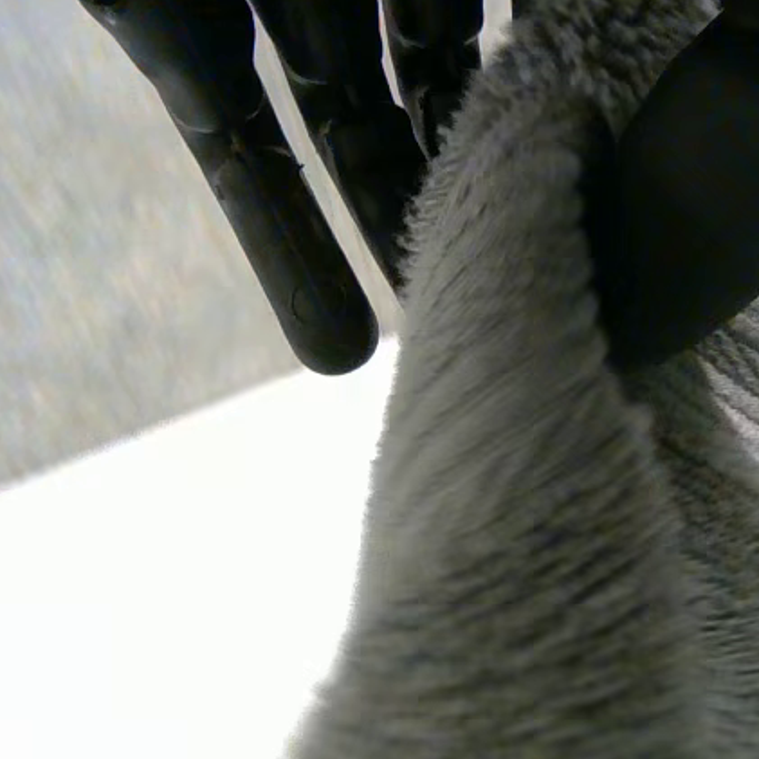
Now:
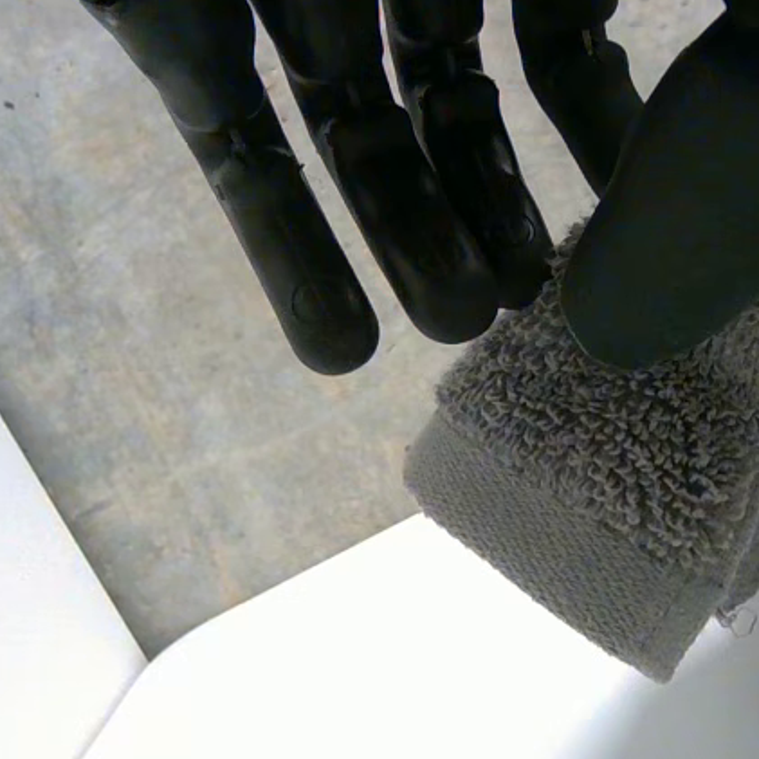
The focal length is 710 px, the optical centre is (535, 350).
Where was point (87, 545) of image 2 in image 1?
out of view
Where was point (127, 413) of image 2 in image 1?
out of view
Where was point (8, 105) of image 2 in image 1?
out of view
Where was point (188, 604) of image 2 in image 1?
out of view
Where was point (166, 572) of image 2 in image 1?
out of view
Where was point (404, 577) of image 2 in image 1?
[33, 550]
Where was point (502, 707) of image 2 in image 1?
[89, 729]
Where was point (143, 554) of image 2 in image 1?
out of view
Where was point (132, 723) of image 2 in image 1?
out of view
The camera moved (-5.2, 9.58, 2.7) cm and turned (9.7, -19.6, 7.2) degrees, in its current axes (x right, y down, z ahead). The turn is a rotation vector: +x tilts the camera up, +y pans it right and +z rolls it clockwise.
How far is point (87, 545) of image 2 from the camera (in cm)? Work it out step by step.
Same point in image 1: out of view, so can't triangulate
Estimated depth ~ 61.5 cm
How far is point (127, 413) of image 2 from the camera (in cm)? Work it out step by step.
Same point in image 1: out of view, so can't triangulate
Estimated depth ~ 61.5 cm
